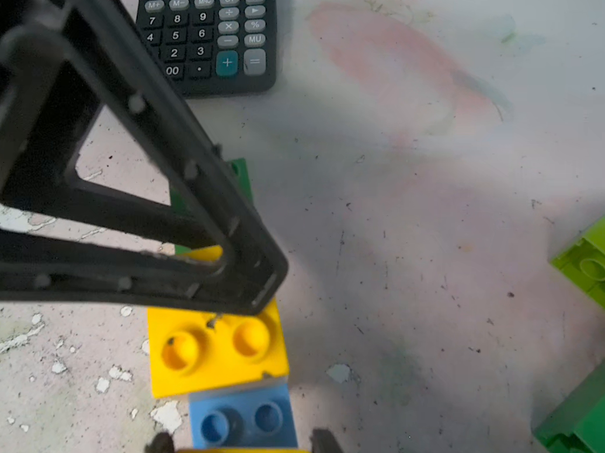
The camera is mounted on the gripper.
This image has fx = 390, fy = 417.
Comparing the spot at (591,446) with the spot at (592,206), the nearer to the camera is the spot at (591,446).
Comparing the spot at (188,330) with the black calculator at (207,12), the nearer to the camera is the spot at (188,330).
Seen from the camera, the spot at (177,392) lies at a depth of 0.096 m.
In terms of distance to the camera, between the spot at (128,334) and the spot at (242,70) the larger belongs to the spot at (242,70).
